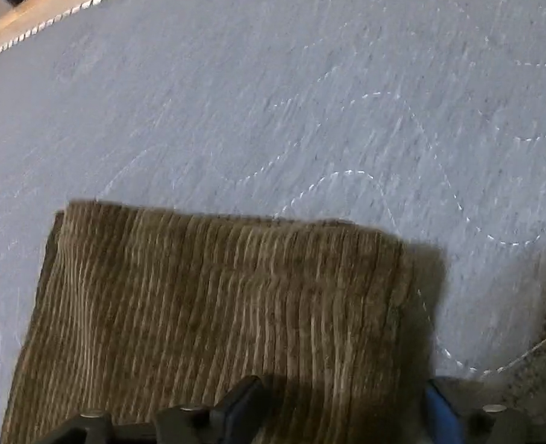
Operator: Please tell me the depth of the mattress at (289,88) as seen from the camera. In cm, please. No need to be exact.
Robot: 25 cm
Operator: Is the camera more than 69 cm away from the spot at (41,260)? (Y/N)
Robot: N
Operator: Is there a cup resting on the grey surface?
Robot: No, there is no cup in view.
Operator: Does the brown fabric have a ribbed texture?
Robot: Yes, it's ribbed.
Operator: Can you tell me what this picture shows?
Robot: A folded brown ribbed cloth lies on a grey quilted surface with wavy white stitching, with dark gripper parts visible along the bottom edge.
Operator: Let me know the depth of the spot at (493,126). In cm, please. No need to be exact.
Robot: 17 cm
